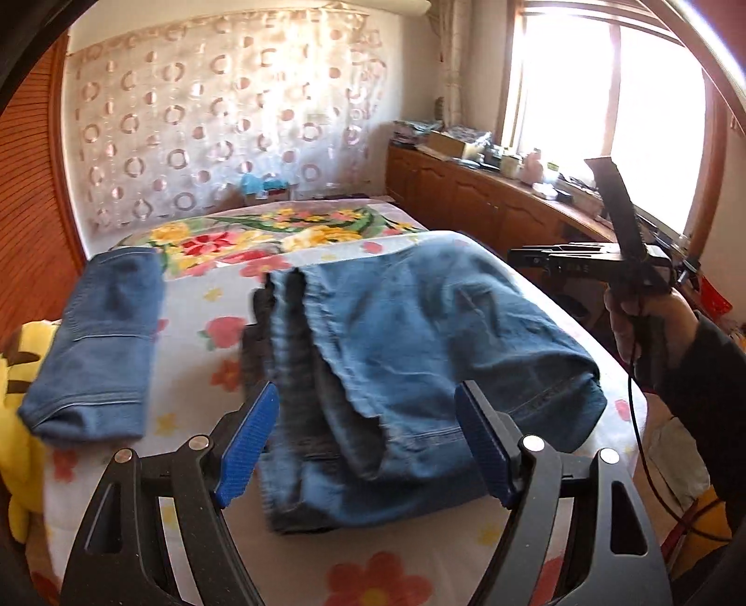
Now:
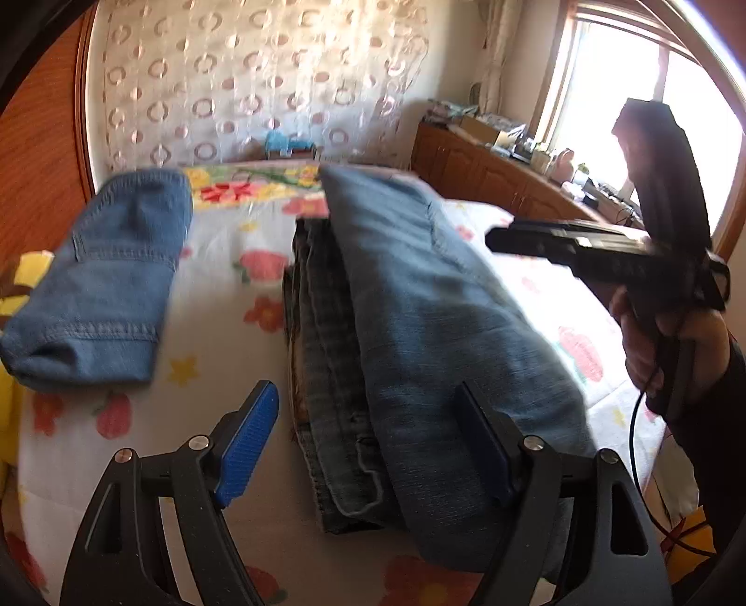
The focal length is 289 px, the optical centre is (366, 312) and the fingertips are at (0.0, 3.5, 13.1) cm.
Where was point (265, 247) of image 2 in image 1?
[227, 313]
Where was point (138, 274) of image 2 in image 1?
[124, 349]
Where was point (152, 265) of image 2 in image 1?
[134, 340]
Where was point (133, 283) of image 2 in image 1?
[120, 357]
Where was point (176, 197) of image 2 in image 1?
[149, 274]
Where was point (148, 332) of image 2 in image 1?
[137, 396]
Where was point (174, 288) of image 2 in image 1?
[153, 358]
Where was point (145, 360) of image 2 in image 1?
[137, 419]
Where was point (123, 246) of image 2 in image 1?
[109, 325]
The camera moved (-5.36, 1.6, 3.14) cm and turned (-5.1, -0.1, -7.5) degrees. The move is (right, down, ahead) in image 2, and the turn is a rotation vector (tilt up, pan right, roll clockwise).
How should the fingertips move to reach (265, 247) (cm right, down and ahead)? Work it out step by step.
Match in image 1: (227, 313)
Lens distortion: too large to triangulate
Depth ≈ 25.3 cm
Right of the camera ≈ -9.3 cm
Down from the camera ≈ -6.0 cm
From the fingertips = (right, down, depth) - fingertips = (-9.3, -6.0, 25.3) - (0.0, 3.5, 13.1) = (-9.3, -9.5, 12.2) cm
Would the fingertips close on that exact spot? no
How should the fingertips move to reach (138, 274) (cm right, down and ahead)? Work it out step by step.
Match in image 1: (124, 349)
Lens distortion: too large to triangulate
Depth ≈ 16.2 cm
Right of the camera ≈ -16.8 cm
Down from the camera ≈ -2.8 cm
From the fingertips = (right, down, depth) - fingertips = (-16.8, -2.8, 16.2) - (0.0, 3.5, 13.1) = (-16.8, -6.3, 3.1) cm
Would the fingertips close on that exact spot? no
